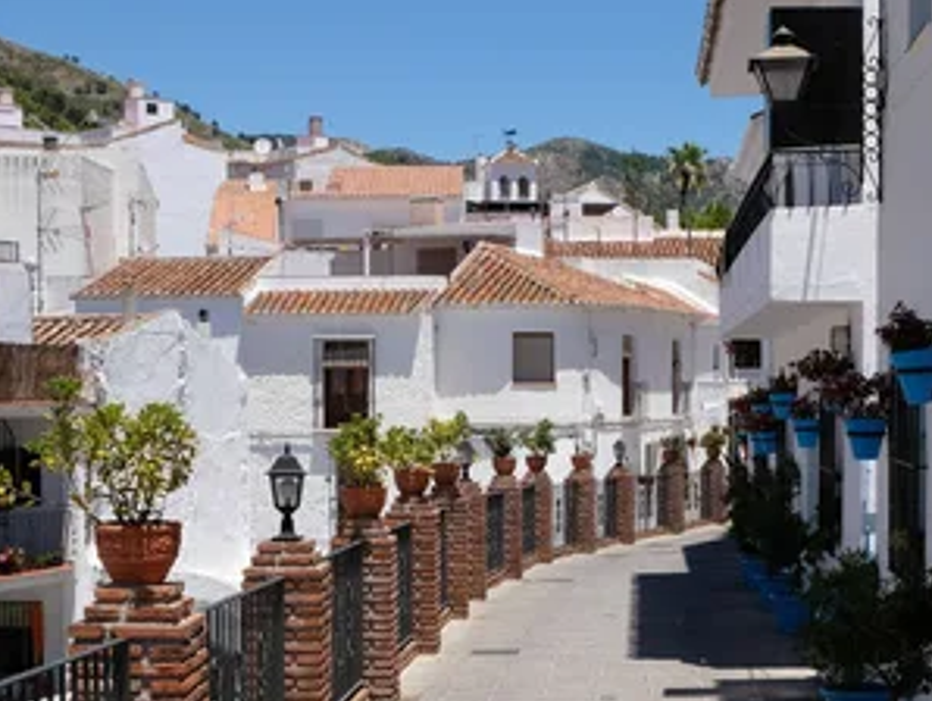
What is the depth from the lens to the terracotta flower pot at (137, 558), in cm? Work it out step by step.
Opposite edges: (94, 542), (181, 542)
True size across the view ≈ 38.3 cm
Apparent size = 181 - 94 = 87 px
Focal length ≈ 1850 px
Distance from the camera = focal length * true size / apparent size = 1850 * 38.3 / 87 = 814.4 cm
